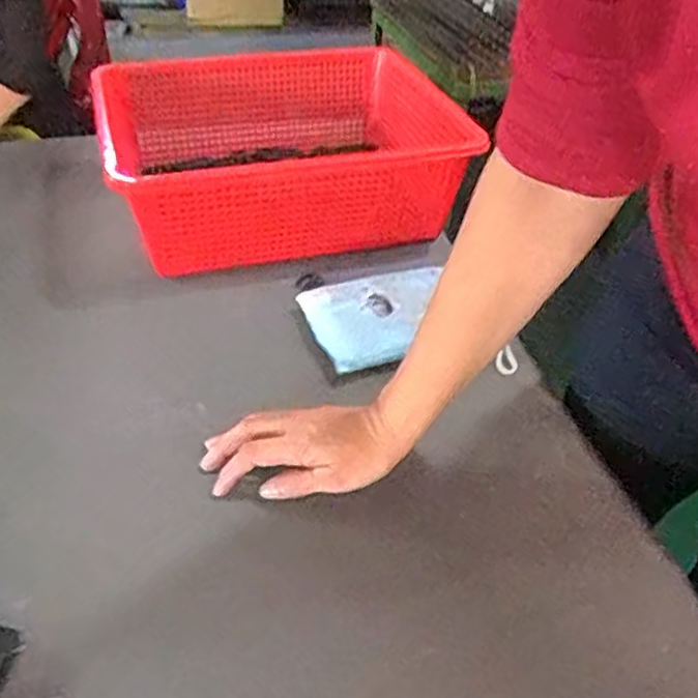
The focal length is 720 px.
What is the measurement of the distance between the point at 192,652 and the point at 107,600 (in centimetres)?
7.0

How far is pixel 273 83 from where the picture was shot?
98.2 cm

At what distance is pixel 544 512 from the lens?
52.8 cm

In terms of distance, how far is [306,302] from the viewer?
69.4cm

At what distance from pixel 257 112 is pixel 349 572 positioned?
69.9 centimetres

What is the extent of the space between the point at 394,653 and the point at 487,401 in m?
0.240

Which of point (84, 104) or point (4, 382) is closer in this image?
point (4, 382)

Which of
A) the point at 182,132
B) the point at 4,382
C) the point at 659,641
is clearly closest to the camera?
the point at 659,641

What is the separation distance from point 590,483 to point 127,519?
1.140ft

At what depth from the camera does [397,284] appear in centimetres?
70.6

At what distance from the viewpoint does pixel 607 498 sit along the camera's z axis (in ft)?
1.764

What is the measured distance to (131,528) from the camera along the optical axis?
0.507 meters

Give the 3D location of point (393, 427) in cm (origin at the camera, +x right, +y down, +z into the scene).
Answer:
(3.1, 5.5, 50.3)

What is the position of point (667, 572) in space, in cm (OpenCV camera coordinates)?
(21.6, 15.2, 48.6)

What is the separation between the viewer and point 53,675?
424 mm

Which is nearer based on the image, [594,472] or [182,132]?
[594,472]

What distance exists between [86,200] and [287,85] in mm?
315

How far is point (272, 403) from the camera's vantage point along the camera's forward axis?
0.632m

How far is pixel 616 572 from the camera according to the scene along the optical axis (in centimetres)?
48.9

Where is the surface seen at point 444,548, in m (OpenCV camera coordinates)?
(0.067, 0.138, 0.497)

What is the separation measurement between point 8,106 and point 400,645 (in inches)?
36.92

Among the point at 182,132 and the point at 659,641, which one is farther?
the point at 182,132

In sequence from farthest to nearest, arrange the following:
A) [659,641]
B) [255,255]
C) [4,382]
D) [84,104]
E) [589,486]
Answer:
1. [84,104]
2. [255,255]
3. [4,382]
4. [589,486]
5. [659,641]
